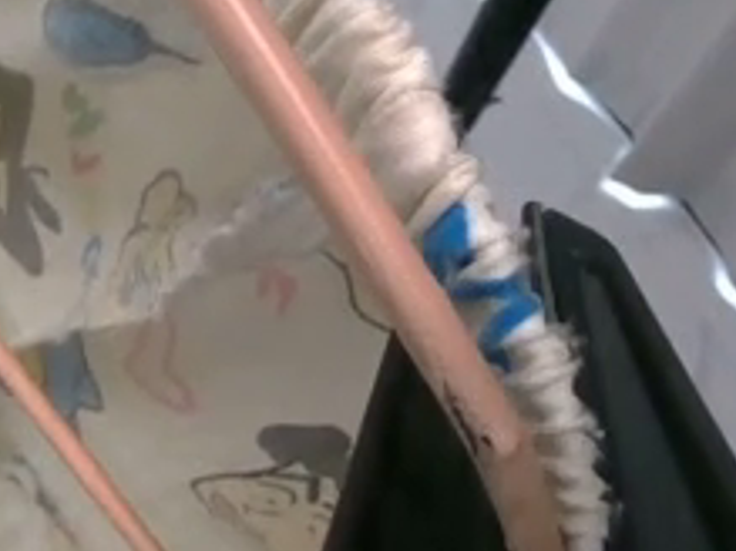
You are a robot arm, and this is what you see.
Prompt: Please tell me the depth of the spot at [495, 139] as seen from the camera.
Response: 1.70m.

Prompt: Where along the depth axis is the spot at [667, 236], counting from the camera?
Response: 1.68m.

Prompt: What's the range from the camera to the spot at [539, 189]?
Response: 1.67m.

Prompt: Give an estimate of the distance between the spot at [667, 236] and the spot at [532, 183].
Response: 0.23m.

